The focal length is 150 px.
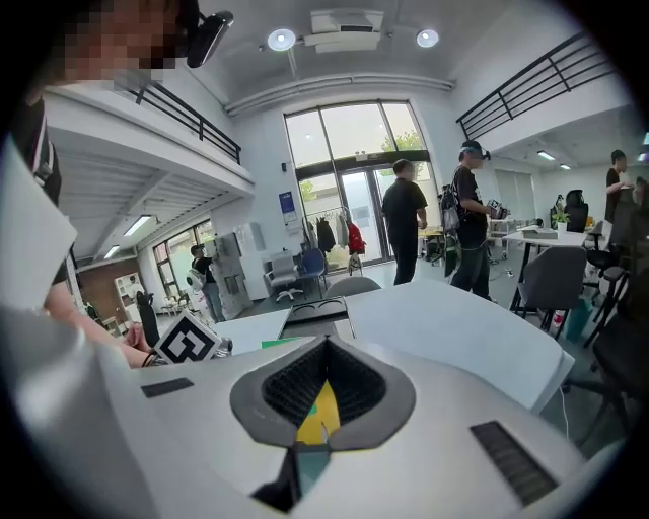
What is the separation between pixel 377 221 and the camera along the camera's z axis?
3.67 meters

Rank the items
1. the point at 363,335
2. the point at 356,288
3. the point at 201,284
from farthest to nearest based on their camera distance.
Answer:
the point at 201,284 → the point at 356,288 → the point at 363,335

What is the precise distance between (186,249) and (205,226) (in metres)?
1.03

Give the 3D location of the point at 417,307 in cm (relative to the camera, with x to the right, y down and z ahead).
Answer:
(33.9, 18.5, 52.1)

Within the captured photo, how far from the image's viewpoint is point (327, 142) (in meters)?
3.30

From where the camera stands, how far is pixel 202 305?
10.319ft

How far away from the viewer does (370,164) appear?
339.0 centimetres

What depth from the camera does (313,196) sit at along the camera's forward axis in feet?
11.52

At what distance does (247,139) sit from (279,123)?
0.88m

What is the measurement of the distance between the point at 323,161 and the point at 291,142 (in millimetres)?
1011

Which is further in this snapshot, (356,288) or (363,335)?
(356,288)

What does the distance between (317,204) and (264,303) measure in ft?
8.41

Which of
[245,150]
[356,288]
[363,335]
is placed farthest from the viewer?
[245,150]

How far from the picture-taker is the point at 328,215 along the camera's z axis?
342.5 centimetres

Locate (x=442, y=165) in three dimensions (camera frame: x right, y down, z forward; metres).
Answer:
(2.939, -2.411, 3.019)

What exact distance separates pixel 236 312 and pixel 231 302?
330 millimetres

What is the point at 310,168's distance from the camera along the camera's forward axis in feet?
11.09

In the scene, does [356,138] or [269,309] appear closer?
[269,309]

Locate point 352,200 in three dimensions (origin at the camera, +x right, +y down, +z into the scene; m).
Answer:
(0.592, -1.457, 3.595)

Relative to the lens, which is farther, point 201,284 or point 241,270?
point 241,270

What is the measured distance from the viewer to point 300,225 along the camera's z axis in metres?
3.37

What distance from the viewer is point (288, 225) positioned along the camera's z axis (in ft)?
11.04

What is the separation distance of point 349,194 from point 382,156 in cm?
135.1
